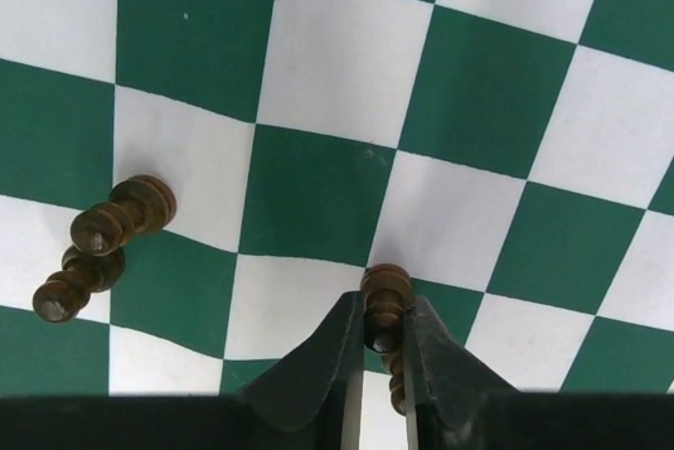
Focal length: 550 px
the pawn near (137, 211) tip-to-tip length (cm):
3
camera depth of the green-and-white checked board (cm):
14
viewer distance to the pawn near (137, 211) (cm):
14
